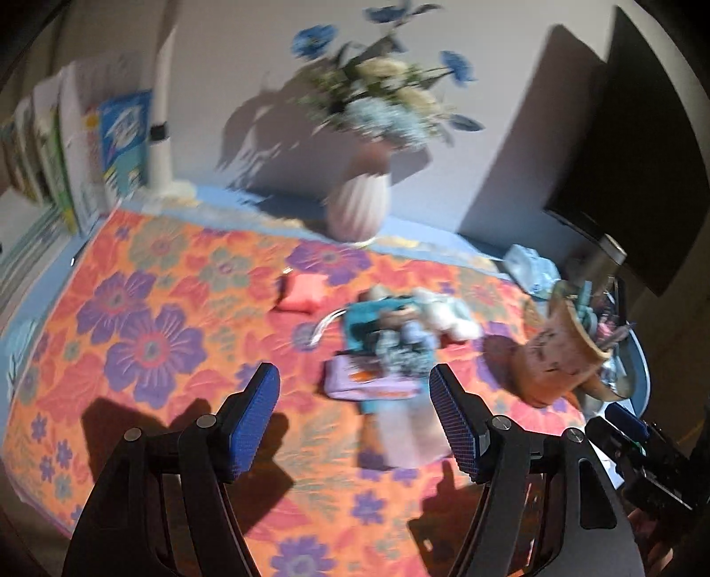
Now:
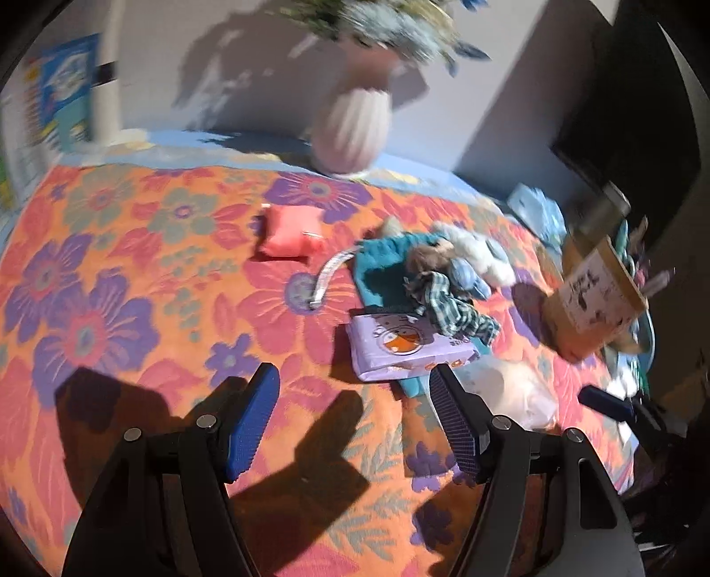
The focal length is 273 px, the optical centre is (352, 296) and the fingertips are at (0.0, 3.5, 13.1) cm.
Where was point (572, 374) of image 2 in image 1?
[534, 416]
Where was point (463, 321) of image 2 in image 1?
[405, 365]
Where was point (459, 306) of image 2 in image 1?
[404, 355]
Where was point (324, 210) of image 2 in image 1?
[329, 275]
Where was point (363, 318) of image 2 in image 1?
[339, 357]
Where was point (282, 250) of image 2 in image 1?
[294, 306]
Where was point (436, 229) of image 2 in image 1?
[412, 294]
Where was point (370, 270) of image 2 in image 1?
[354, 324]
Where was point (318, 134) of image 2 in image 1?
[331, 209]
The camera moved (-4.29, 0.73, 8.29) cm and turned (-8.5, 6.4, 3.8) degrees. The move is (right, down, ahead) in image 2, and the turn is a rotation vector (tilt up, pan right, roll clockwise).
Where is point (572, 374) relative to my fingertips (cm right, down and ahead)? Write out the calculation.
Match in image 1: (534, 416)
Lens distortion: too large to triangulate
Estimated depth ≈ 22.3 cm
Right of the camera ≈ 24.7 cm
Down from the camera ≈ 8.8 cm
From the fingertips = (right, down, depth) - fingertips = (24.7, 8.8, 22.3) - (0.0, 3.5, 13.1) = (24.7, 5.3, 9.2) cm
If I closed now, would that point be between the fingertips? no
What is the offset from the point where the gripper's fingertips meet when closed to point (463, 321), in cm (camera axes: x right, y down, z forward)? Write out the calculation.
Match in image 1: (405, 365)
Lens distortion: small
Corrected for the turn = (405, 365) rotated by (8.5, -6.4, -3.8) degrees = (376, 320)
Parallax in x = 376 - 463 = -87 px
Pixels from centre = 376 - 352 = 24 px
Depth = (focal length · move right - pixels from centre · move ahead) / parallax = (273 · (-4.29) - 24 · 8.29) / (-87) = (-1171.17 - 198.96) / (-87) = -1370.13 / (-87) = 15.7 cm
Right of the camera ≈ 6.8 cm
Down from the camera ≈ 1.5 cm
From the fingertips = (right, down, depth) - fingertips = (6.8, 1.5, 15.7) - (0.0, 3.5, 13.1) = (6.8, -2.0, 2.6) cm
If I closed now, would that point be between the fingertips? no
